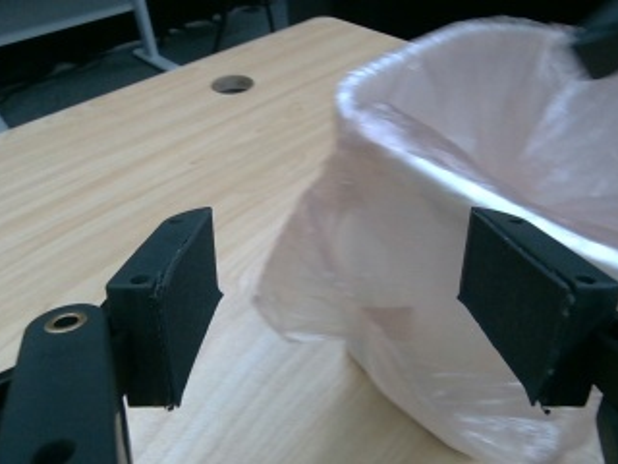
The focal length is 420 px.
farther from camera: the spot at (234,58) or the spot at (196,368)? the spot at (234,58)
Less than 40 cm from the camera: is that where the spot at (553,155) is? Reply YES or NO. YES
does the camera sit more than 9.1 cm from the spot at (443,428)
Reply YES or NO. YES
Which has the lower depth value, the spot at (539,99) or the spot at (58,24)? the spot at (539,99)
